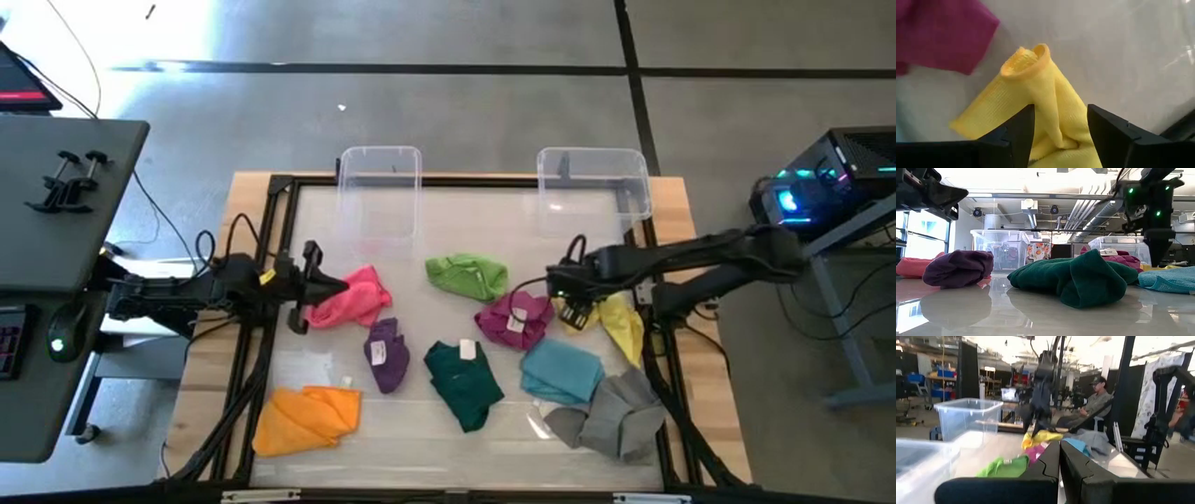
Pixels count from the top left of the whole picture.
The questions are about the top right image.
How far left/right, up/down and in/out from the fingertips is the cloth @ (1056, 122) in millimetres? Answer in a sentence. For the jaws to reach the cloth @ (1056, 122), they need to travel 4 millimetres left, 13 millimetres down and 5 millimetres forward.
